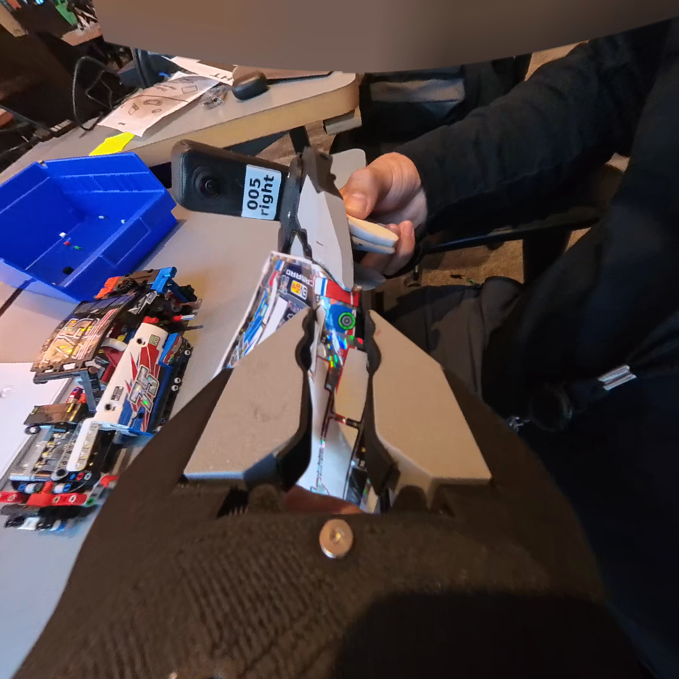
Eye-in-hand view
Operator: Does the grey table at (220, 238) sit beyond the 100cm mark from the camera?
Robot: No.
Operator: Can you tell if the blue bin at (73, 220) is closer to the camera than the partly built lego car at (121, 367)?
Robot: No.
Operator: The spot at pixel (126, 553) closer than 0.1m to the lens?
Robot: Yes.
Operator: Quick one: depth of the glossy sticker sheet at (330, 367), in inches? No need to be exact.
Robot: 5
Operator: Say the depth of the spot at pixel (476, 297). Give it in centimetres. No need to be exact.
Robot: 35
